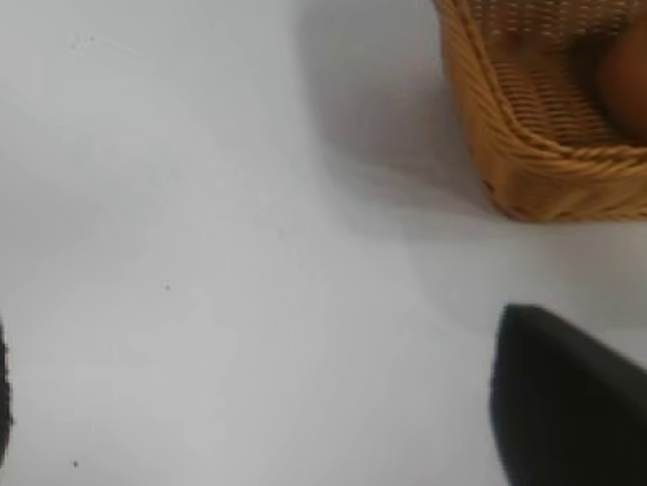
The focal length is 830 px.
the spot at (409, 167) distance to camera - 48.9 centimeters.
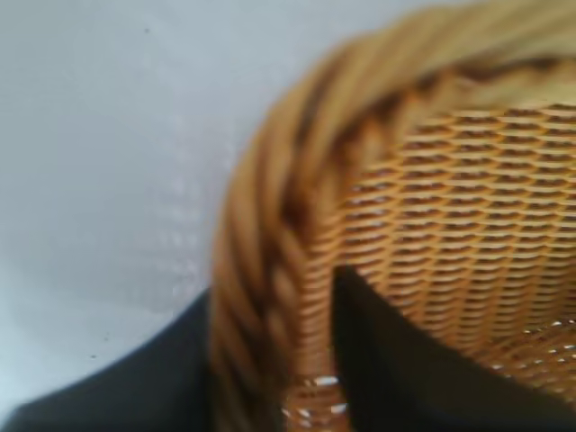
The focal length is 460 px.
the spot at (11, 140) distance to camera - 13.8 centimeters.
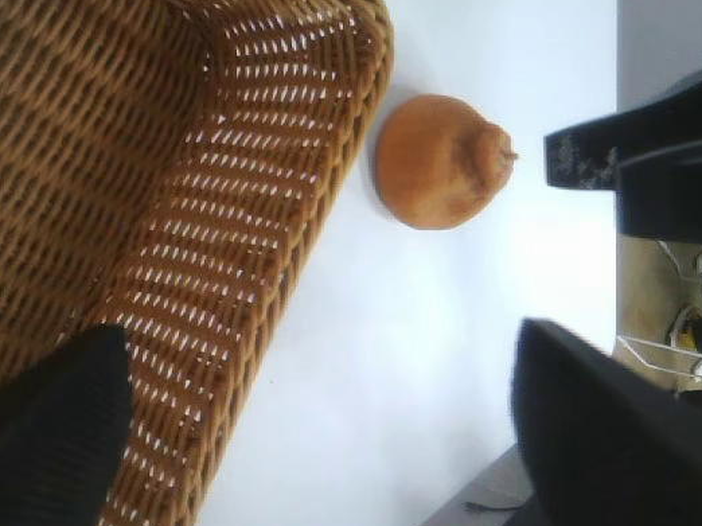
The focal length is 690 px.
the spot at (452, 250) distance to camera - 52.4 centimeters.
